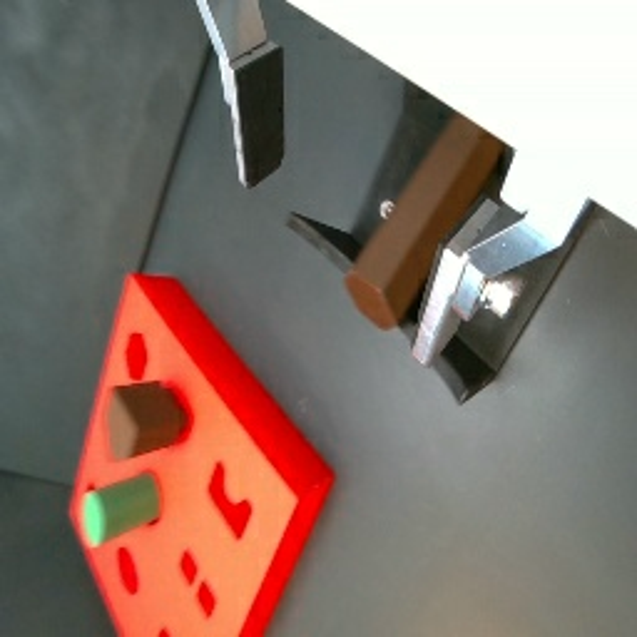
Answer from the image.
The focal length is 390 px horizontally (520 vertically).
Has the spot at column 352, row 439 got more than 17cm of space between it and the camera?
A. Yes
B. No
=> A. Yes
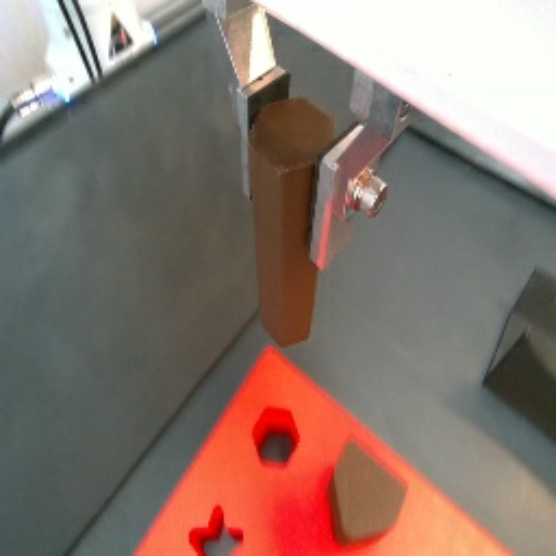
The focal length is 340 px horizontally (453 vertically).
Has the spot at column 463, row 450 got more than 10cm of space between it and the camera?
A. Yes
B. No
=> A. Yes
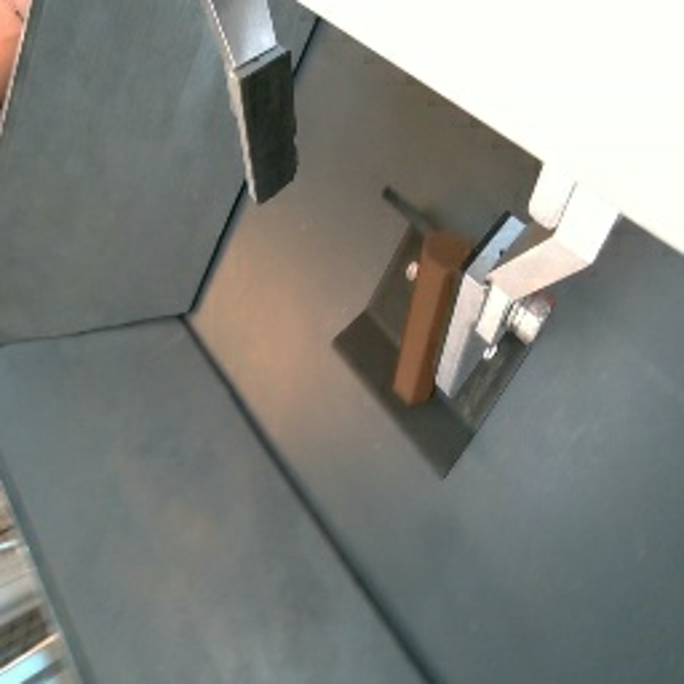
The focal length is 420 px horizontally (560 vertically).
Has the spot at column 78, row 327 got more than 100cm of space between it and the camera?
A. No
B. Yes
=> A. No
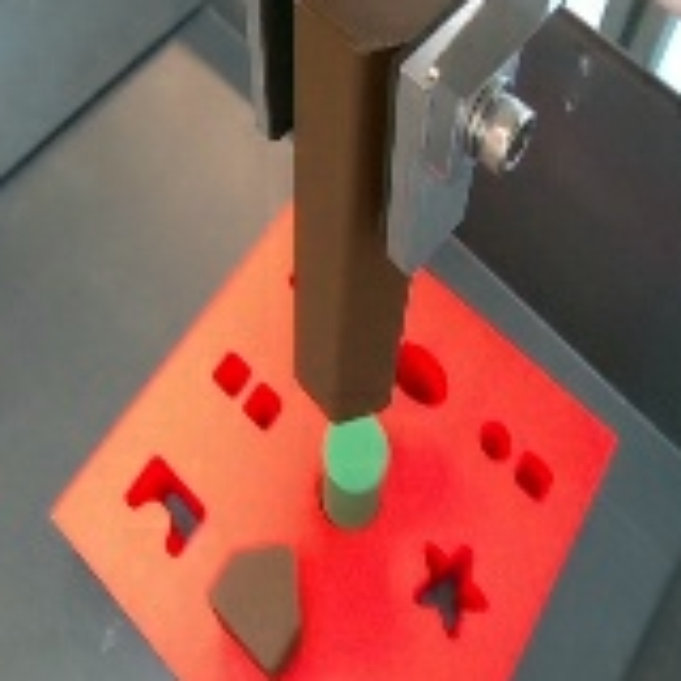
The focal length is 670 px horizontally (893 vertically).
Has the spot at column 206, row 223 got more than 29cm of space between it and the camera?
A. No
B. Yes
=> B. Yes
